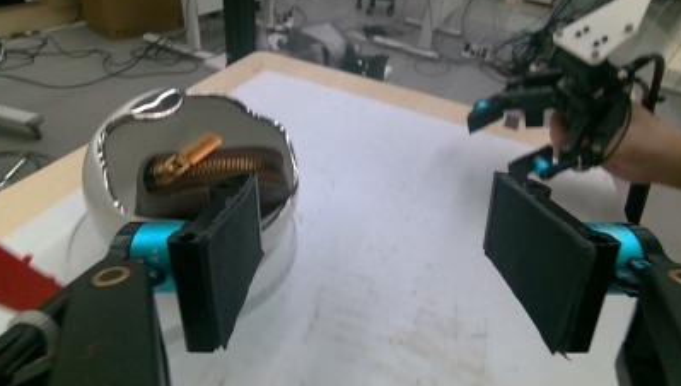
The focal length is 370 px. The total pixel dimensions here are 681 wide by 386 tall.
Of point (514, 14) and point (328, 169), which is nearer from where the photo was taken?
point (328, 169)

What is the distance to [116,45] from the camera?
207.0cm

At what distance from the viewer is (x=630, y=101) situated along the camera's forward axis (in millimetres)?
310

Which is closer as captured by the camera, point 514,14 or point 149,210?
point 149,210

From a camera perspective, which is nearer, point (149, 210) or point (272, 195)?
point (149, 210)

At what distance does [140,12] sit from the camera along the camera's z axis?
2172 millimetres

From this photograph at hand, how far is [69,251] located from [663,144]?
49.9cm

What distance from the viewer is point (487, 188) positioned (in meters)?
0.41

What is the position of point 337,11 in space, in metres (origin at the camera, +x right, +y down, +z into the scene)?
(-0.027, -1.542, 3.139)

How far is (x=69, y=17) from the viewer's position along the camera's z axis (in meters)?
2.17

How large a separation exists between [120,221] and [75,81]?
1.94 m

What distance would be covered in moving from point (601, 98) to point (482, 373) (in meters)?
0.25

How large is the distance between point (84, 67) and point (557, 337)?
226.4cm

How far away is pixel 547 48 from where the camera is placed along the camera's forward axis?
248.8cm

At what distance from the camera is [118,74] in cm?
180.7

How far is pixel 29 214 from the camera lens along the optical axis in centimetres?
31.1

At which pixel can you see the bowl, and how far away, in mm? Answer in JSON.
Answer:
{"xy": [185, 161], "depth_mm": 198}

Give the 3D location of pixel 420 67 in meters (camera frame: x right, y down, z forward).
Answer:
(0.519, -0.809, 2.388)
